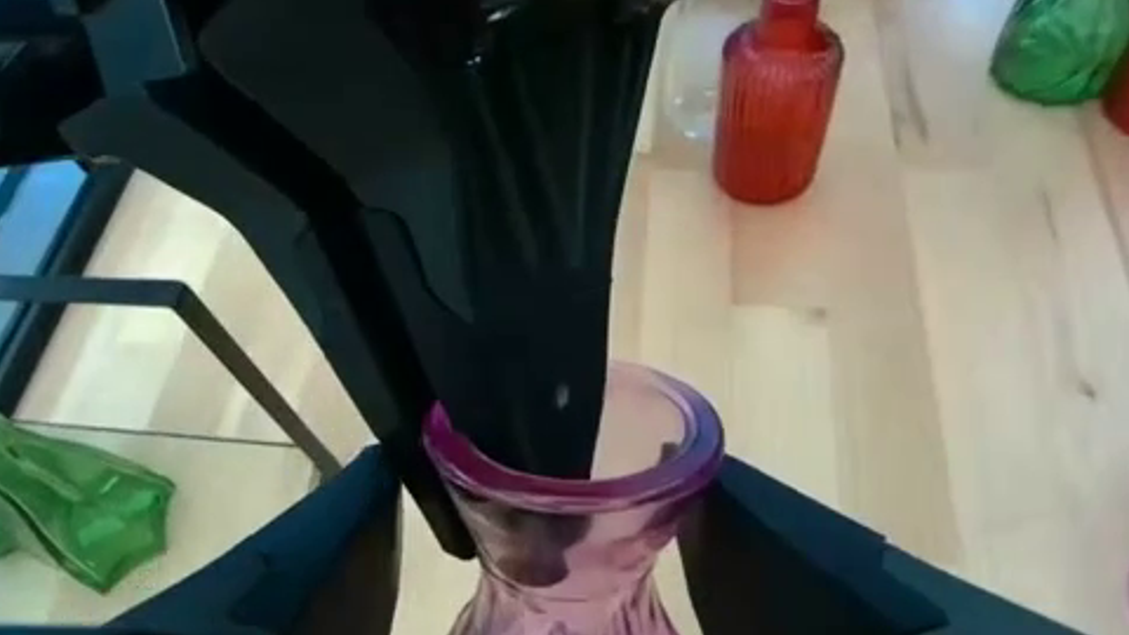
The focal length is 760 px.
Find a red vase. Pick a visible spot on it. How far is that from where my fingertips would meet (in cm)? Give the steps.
Where the fingertips would meet: at (536, 474), depth ≈ 11.0 cm
Red vase: at (784, 52), depth ≈ 36.7 cm
Ahead = object depth − fingertip depth = 36.7 − 11.0 = 25.7 cm
Right of the fingertips ≈ 14.4 cm
Down from the fingertips ≈ -15.9 cm
Total distance = √(ahead² + right² + down²) = √(25.7² + 14.4² + (-15.9)²) = 33.5 cm
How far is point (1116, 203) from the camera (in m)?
0.398
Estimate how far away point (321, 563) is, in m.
0.068
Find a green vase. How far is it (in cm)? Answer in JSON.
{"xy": [1083, 8], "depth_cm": 40.5}
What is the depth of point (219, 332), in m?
0.279
